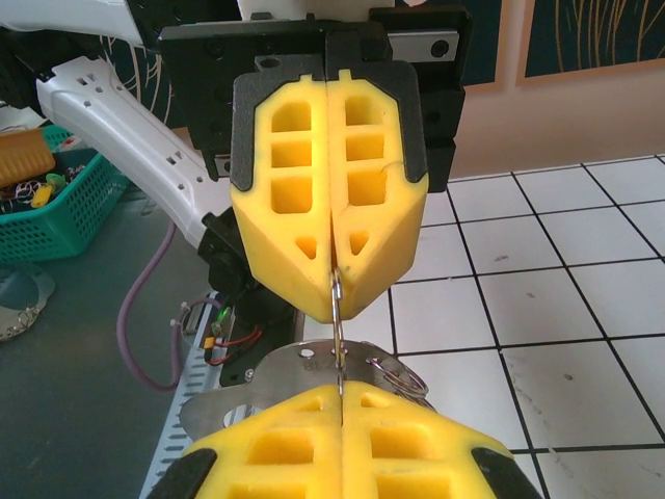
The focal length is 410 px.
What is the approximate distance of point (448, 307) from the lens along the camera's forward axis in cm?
44.7

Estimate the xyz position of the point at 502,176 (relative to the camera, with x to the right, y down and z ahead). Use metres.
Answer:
(0.255, -0.116, 0.612)

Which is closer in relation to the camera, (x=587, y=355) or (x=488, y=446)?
(x=488, y=446)

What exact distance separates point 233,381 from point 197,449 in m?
0.369

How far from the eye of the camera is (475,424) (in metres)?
0.348

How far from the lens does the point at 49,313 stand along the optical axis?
54.8 cm

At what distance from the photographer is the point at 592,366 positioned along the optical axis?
0.369 m

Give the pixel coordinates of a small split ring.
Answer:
[403,376]

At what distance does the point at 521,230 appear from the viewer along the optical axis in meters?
0.518

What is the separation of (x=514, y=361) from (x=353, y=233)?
13.72 inches

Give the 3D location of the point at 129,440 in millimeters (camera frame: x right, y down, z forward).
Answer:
(-196, 180, 392)

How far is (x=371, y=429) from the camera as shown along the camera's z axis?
0.069 meters

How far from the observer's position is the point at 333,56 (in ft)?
0.391

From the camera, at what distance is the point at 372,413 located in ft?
0.243

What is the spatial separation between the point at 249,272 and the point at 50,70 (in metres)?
0.245

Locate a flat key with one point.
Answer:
(275, 383)

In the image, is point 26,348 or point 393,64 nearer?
point 393,64

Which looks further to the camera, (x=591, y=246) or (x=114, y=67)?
(x=114, y=67)

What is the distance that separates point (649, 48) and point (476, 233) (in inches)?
14.44

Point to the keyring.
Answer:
[337,307]
